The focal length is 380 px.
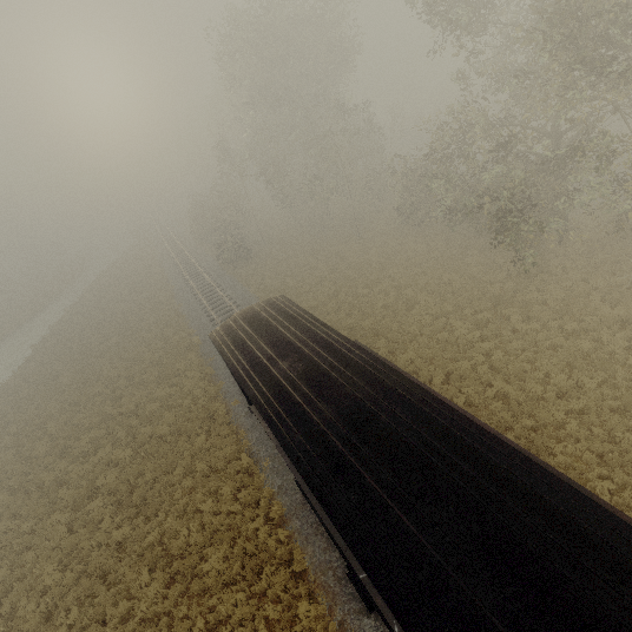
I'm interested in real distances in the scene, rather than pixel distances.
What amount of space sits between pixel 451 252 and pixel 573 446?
16.4 metres

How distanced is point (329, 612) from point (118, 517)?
33.5 feet

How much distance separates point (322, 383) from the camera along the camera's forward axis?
9.75 metres

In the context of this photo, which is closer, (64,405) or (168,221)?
(64,405)

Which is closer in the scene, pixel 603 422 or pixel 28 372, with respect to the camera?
pixel 603 422

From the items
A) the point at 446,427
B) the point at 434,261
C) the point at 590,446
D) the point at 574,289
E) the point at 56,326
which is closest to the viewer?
the point at 446,427

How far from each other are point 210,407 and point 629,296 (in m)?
20.4

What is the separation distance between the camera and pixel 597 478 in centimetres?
1097

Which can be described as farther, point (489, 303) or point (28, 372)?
point (28, 372)

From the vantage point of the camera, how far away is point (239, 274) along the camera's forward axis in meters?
34.9

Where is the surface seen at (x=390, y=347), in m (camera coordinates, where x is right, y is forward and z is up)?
(3.75, 18.81, -1.60)

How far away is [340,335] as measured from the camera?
1184 cm

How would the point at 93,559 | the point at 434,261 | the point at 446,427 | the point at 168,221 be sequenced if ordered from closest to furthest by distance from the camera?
the point at 446,427 → the point at 93,559 → the point at 434,261 → the point at 168,221

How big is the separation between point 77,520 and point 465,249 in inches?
1018

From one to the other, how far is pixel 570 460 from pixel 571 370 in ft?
14.5

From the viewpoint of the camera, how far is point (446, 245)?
2683 centimetres

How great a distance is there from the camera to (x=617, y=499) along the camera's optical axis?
10214mm

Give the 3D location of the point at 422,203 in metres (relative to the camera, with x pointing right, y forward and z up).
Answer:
(8.26, 29.78, 8.63)

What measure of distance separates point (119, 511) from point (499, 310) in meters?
20.0

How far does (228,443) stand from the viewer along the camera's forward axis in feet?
55.1
